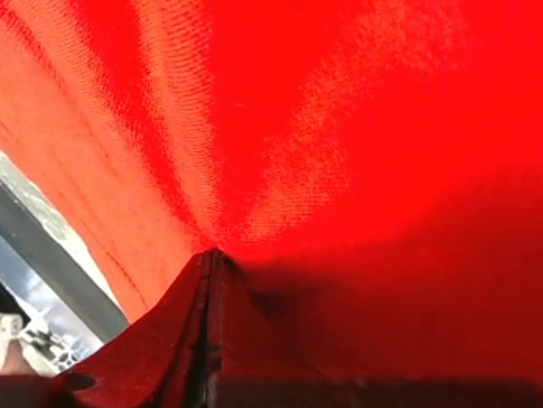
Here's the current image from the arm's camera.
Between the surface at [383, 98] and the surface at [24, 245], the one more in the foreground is the surface at [383, 98].
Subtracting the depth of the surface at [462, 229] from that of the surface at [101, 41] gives 0.8in.
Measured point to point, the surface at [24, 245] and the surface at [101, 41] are 10.5in apart.
